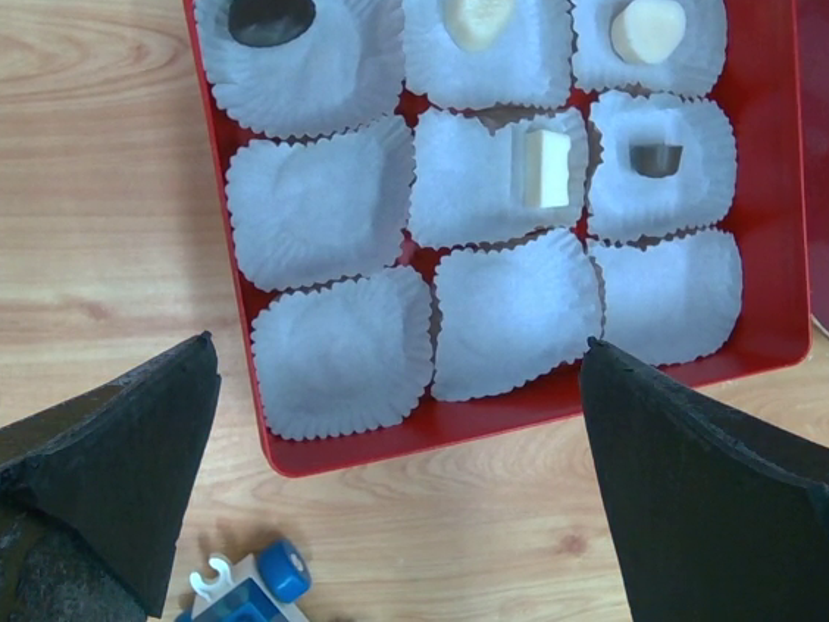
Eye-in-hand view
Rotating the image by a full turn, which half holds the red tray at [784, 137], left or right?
Right
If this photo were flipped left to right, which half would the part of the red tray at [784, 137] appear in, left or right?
Left
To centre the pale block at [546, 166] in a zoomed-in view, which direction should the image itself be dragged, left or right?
Left
